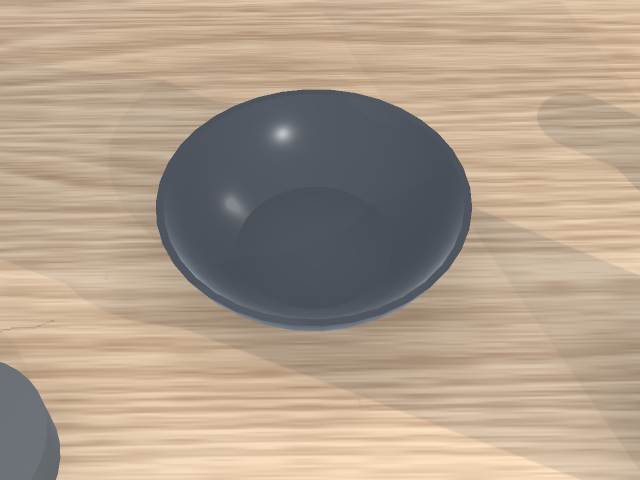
[request] How far into the scene is the bowl near <313, 209>, counting from the camera?
Options: 10 cm | 38 cm | 20 cm | 73 cm
[reply] 38 cm
[request] For my lab report, what is the width of the bowl near <313, 209>?
Options: 12 cm | 19 cm
[reply] 12 cm
